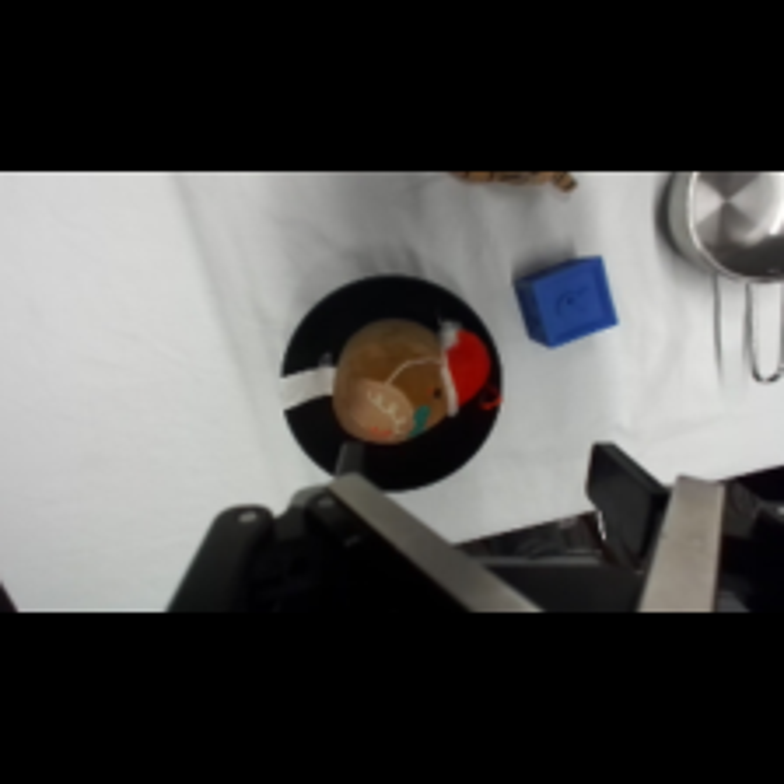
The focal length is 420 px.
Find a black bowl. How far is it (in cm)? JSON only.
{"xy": [334, 323], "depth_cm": 34.4}
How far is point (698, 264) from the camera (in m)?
0.344
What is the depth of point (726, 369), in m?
0.390
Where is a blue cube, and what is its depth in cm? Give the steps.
Location: (568, 302)
Endpoints: (557, 270), (579, 336)
Size in pixels = sqrt((579 - 557)^2 + (336 - 270)^2) = 70 px
True size ≈ 5.5 cm
Distance = focal length * true size / size in pixels = 420 * 5.5 / 70 = 33.0 cm
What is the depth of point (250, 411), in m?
0.398
